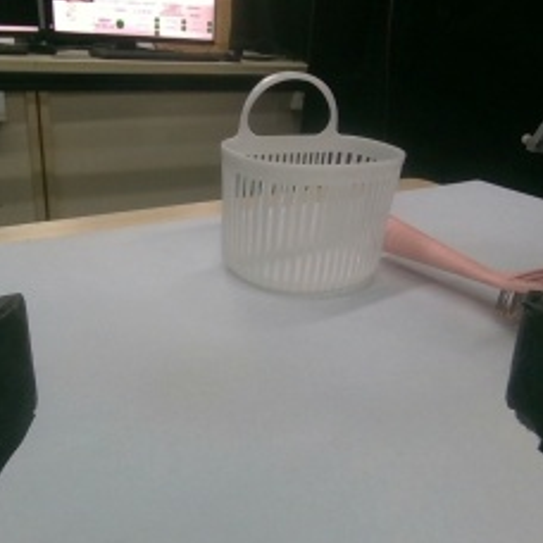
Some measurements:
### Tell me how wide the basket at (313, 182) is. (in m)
Roughly 0.119 meters.

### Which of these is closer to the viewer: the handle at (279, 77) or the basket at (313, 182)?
The basket.

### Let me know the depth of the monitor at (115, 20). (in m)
Roughly 1.705 meters.

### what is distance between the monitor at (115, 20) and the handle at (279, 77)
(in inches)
Roughly 61.3 inches.

